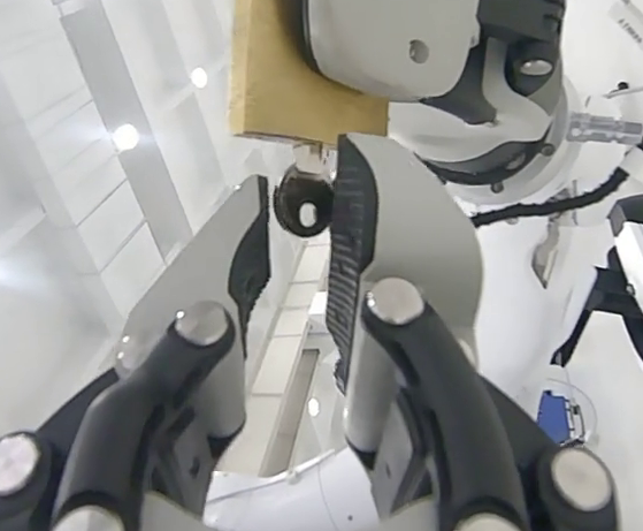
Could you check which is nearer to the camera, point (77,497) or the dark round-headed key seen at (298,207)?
point (77,497)
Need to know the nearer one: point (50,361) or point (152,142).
point (50,361)
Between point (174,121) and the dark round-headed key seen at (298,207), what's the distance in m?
5.95
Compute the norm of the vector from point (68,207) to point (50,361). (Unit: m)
1.25
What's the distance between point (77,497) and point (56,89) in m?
4.68
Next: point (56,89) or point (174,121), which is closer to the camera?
point (56,89)
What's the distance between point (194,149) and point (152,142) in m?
0.81
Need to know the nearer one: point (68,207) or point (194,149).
point (68,207)
